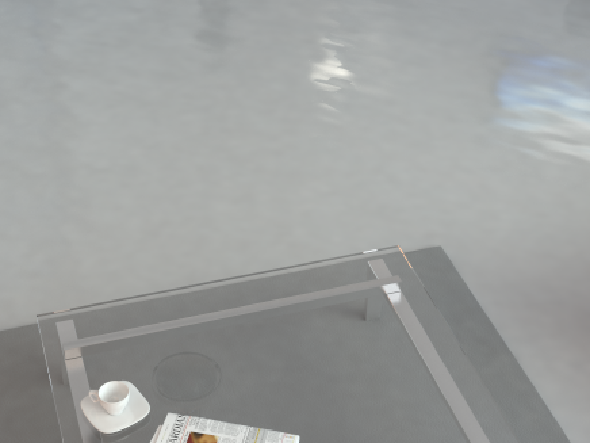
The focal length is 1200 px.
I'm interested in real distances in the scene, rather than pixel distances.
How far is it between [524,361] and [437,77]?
5.50ft

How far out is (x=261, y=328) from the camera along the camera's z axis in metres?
3.39

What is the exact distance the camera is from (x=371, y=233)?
421 centimetres

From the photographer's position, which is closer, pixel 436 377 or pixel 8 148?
pixel 436 377

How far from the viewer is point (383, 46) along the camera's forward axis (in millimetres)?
5245

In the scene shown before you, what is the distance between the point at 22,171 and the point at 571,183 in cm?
204

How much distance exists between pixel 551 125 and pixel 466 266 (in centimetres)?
99

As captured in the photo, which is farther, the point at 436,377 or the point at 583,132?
the point at 583,132

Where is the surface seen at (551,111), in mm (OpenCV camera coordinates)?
(1047, -447, 4856)

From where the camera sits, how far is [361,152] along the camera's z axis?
181 inches

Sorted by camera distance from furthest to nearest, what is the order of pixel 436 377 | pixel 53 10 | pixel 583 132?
1. pixel 53 10
2. pixel 583 132
3. pixel 436 377

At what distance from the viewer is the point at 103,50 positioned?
5.15 m

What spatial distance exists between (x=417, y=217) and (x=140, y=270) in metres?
1.00

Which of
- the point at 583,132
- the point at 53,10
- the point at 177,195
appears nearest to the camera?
the point at 177,195

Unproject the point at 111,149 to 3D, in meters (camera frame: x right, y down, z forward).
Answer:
(-0.70, -0.27, 4.57)

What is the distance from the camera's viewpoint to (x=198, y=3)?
18.1 feet

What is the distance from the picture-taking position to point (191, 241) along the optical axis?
4.15 metres

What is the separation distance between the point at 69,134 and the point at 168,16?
101cm

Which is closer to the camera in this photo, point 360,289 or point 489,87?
point 360,289

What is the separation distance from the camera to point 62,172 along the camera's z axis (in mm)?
4446

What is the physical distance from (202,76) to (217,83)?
0.08 m

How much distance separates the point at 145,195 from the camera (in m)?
4.34

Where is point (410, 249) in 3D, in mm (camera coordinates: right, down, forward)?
(398, 96, 4140)
